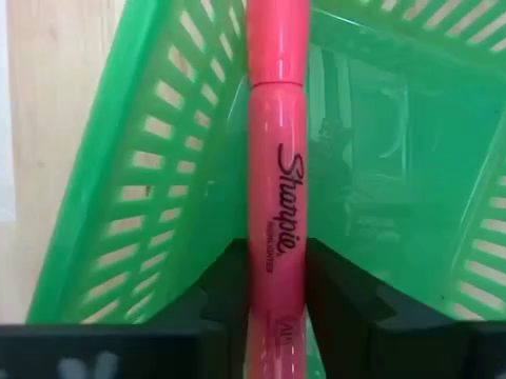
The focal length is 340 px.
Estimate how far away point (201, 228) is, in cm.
11.3
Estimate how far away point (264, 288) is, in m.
0.09
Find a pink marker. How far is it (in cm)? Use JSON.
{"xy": [275, 190], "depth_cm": 8.9}
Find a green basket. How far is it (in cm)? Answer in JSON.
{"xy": [410, 137], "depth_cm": 11.1}
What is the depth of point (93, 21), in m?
0.11
